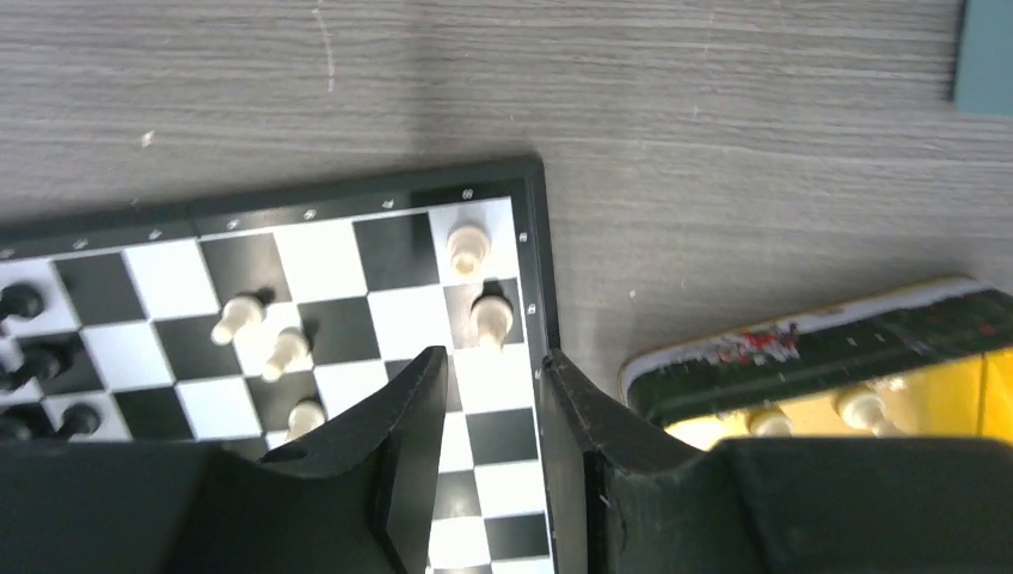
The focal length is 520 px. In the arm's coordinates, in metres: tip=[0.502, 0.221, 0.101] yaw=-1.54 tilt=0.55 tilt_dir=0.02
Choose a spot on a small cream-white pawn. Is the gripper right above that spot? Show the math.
Small cream-white pawn: at (244, 307)
Where the gripper would land: (491, 283)
Error right in the picture ≈ -0.102 m
Error up in the picture ≈ -0.009 m
Picture right, in the arm's axes = (cos(yaw), sin(yaw)) = (cos(-1.54), sin(-1.54)) = (0.031, -1.000)
Picture up, in the arm's axes = (-sin(yaw), cos(yaw)) = (1.000, 0.031)
Move = error right · picture right + error up · picture up = -0.102 · (0.031, -1.000) + (-0.009) · (1.000, 0.031) = (-0.012, 0.102) m
New position = tip + move = (0.502, 0.221) + (-0.012, 0.102) = (0.490, 0.323) m
Length of the move = √((-0.012)² + 0.102²) = 0.103 m
Lined up (within 0.02 m)? 0.103 ≥ 0.02, so no
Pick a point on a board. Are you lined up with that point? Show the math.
Board: at (332, 248)
Where the gripper would land: (491, 283)
Error right in the picture ≈ -0.065 m
Error up in the picture ≈ 0.015 m
Picture right, in the arm's axes = (cos(yaw), sin(yaw)) = (cos(-1.54), sin(-1.54)) = (0.031, -1.000)
Picture up, in the arm's axes = (-sin(yaw), cos(yaw)) = (1.000, 0.031)
Move = error right · picture right + error up · picture up = -0.065 · (0.031, -1.000) + 0.015 · (1.000, 0.031) = (0.013, 0.065) m
New position = tip + move = (0.502, 0.221) + (0.013, 0.065) = (0.515, 0.286) m
Length of the move = √(0.013² + 0.065²) = 0.066 m
Lined up (within 0.02 m)? 0.066 ≥ 0.02, so no
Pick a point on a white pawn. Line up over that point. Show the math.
White pawn: at (490, 310)
Where the gripper would land: (491, 283)
Error right in the picture ≈ 0.000 m
Error up in the picture ≈ -0.010 m
Picture right, in the arm's axes = (cos(yaw), sin(yaw)) = (cos(-1.54), sin(-1.54)) = (0.031, -1.000)
Picture up, in the arm's axes = (-sin(yaw), cos(yaw)) = (1.000, 0.031)
Move = error right · picture right + error up · picture up = 0.000 · (0.031, -1.000) + (-0.010) · (1.000, 0.031) = (-0.010, 0.000) m
New position = tip + move = (0.502, 0.221) + (-0.010, 0.000) = (0.492, 0.221) m
Length of the move = √((-0.010)² + 0.000²) = 0.010 m
Lined up to begin with (within 0.02 m)? 0.010 < 0.02, so yes
